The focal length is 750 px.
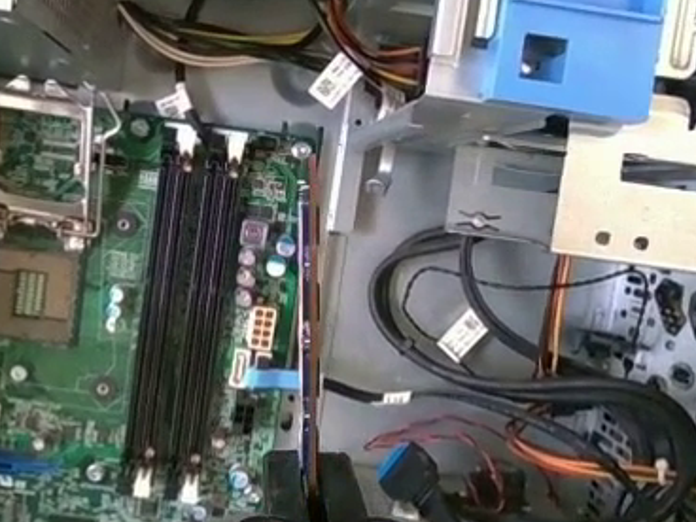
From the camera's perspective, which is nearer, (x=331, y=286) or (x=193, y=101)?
(x=193, y=101)

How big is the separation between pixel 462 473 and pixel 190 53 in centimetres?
23.2

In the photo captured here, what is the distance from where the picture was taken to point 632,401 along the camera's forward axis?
30.3cm

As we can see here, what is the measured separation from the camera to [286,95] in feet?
1.110

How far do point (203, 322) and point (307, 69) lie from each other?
0.396ft

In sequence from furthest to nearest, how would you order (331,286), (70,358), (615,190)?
(331,286)
(70,358)
(615,190)

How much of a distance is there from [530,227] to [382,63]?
89 mm

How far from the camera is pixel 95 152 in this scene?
0.307 meters

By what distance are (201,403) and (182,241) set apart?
0.239 ft

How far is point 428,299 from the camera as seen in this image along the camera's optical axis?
361 mm

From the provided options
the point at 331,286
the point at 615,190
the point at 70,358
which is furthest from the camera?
the point at 331,286

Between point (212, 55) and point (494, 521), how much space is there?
22.5 cm

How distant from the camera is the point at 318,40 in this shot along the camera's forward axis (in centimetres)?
33.1

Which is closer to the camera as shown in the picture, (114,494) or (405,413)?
(114,494)

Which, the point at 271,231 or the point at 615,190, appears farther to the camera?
the point at 271,231

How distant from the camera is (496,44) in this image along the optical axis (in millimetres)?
184

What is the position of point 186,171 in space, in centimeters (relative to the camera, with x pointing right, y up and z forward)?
(-7.0, 3.9, 31.9)

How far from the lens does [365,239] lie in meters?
0.354

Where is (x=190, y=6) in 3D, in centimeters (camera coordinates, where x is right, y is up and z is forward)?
(-7.0, 11.4, 32.5)

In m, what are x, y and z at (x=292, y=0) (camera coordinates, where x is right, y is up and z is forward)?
(-0.025, 0.118, 0.335)

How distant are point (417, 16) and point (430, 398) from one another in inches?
6.83

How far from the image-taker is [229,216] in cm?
32.4

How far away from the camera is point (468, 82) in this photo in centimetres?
19.2
